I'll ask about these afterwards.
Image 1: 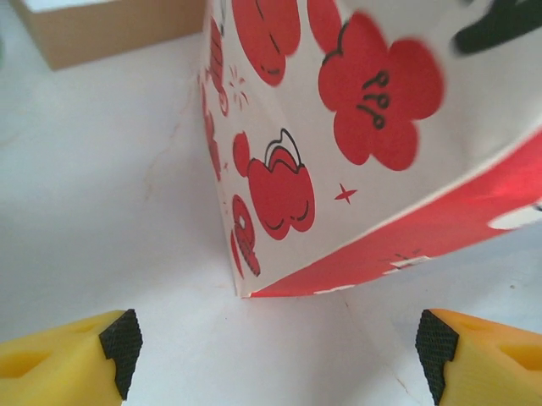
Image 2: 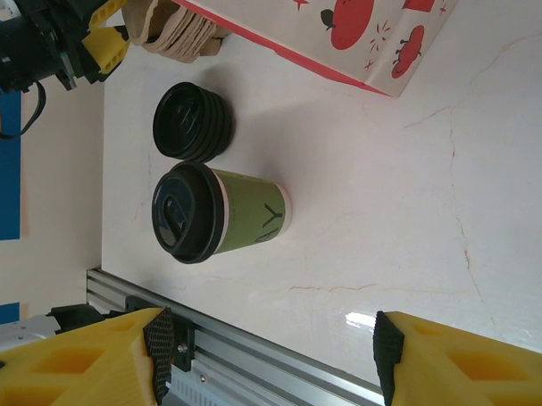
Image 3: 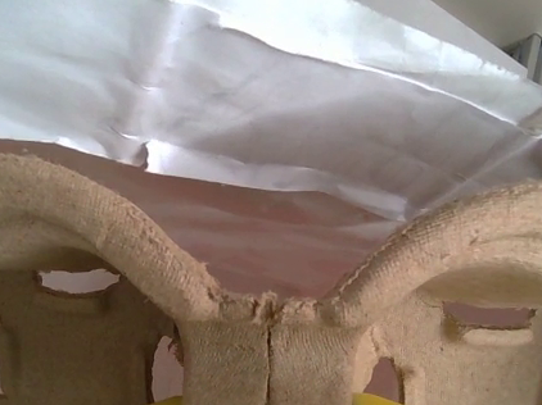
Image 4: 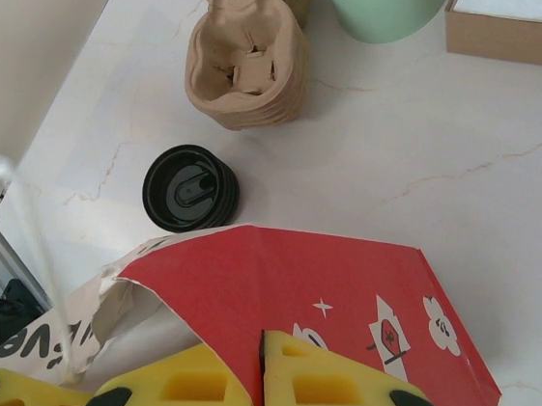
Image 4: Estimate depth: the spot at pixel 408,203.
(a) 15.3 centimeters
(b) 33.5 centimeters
b

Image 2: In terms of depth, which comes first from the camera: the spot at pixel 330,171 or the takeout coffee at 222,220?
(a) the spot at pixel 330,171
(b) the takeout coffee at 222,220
b

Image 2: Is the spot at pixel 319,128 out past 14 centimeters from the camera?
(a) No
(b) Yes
b

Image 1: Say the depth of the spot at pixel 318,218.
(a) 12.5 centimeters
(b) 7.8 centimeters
a

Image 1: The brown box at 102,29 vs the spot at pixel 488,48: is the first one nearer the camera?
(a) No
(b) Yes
a

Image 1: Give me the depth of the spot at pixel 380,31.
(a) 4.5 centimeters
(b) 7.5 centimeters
b

